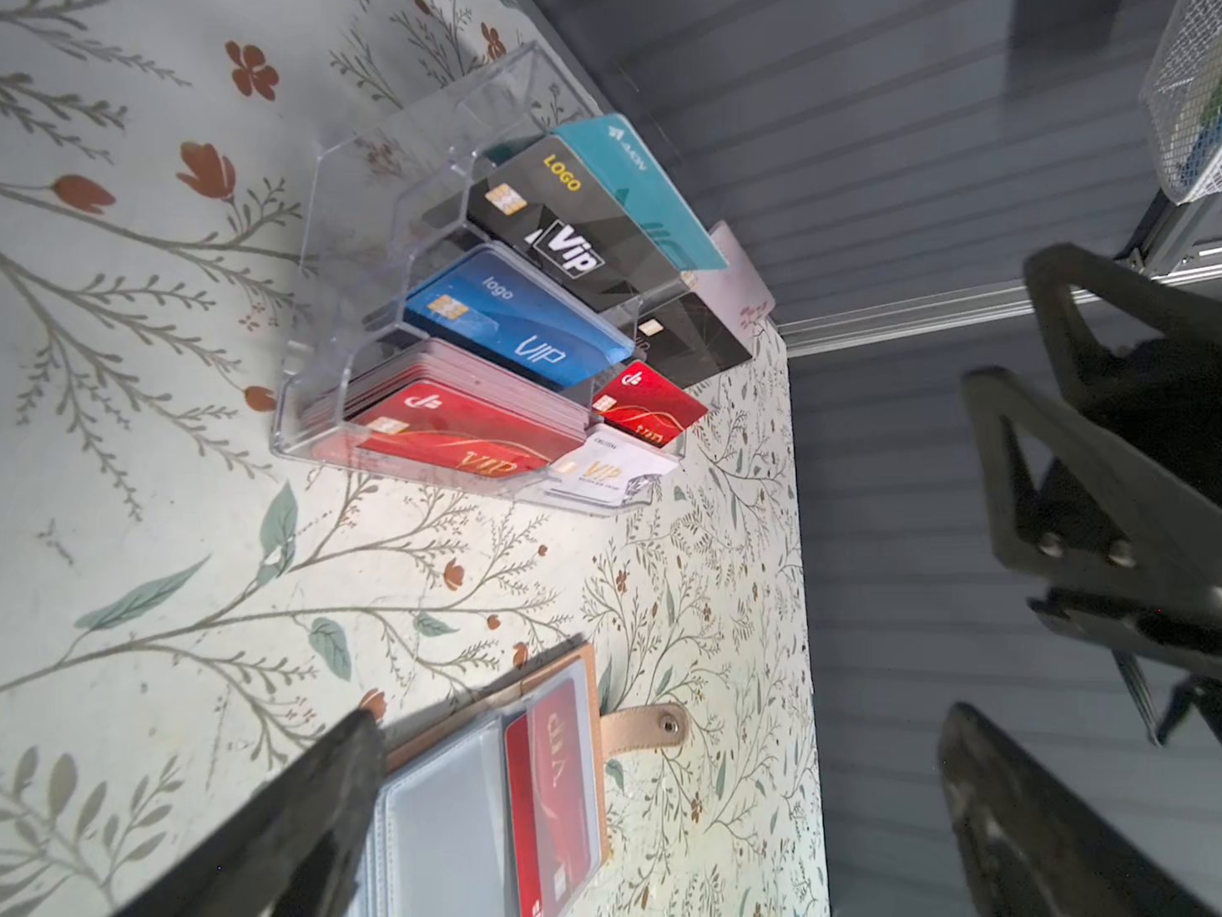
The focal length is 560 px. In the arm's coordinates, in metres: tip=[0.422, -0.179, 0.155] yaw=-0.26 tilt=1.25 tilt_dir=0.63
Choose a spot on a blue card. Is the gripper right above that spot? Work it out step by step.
Blue card: at (492, 306)
Where the gripper would land: (204, 709)
Error right in the image ~ 0.026 m
Error up in the image ~ 0.112 m
Image right, in the arm's axes = (cos(yaw), sin(yaw)) = (cos(-0.26), sin(-0.26)) = (0.966, -0.257)
Image up, in the arm's axes = (-sin(yaw), cos(yaw)) = (0.257, 0.966)
Move = error right * image right + error up * image up = 0.026 * (0.966, -0.257) + 0.112 * (0.257, 0.966) = (0.054, 0.102) m
Target = tip + move = (0.422, -0.179) + (0.054, 0.102) = (0.476, -0.077) m
Distance to move = sqrt(0.054**2 + 0.102**2) = 0.115 m
Lined up (within 0.02 m)? 0.115 >= 0.02, so no
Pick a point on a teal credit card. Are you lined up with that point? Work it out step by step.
Teal credit card: at (603, 139)
Where the gripper would land: (204, 709)
Error right in the image ~ 0.013 m
Error up in the image ~ 0.144 m
Image right, in the arm's axes = (cos(yaw), sin(yaw)) = (cos(-0.26), sin(-0.26)) = (0.966, -0.257)
Image up, in the arm's axes = (-sin(yaw), cos(yaw)) = (0.257, 0.966)
Move = error right * image right + error up * image up = 0.013 * (0.966, -0.257) + 0.144 * (0.257, 0.966) = (0.050, 0.136) m
Target = tip + move = (0.422, -0.179) + (0.050, 0.136) = (0.472, -0.043) m
Distance to move = sqrt(0.050**2 + 0.136**2) = 0.145 m
Lined up (within 0.02 m)? 0.145 >= 0.02, so no
